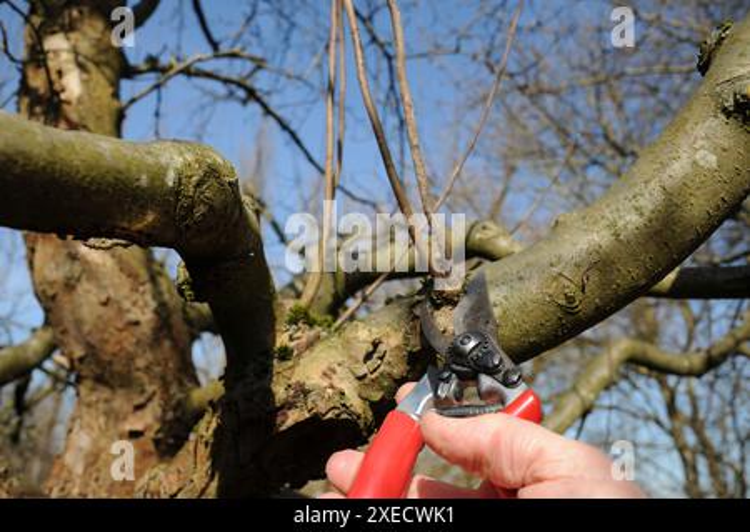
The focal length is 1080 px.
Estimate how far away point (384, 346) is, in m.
0.732
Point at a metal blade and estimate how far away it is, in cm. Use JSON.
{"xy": [475, 309], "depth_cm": 66.7}
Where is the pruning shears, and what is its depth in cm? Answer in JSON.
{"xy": [447, 392], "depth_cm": 60.1}
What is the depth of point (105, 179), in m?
0.546
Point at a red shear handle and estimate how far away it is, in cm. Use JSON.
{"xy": [389, 459], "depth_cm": 57.2}
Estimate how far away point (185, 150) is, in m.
0.598
